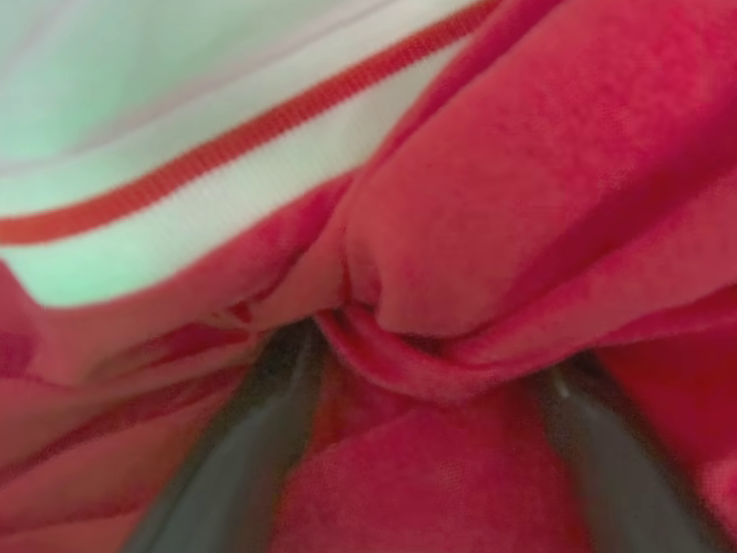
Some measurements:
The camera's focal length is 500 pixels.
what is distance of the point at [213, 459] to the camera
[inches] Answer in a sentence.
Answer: The camera is 2.8 in from the point at [213, 459].
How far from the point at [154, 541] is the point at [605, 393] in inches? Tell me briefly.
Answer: Just about 2.6 in.
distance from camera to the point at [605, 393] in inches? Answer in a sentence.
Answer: Its depth is about 3.1 in.
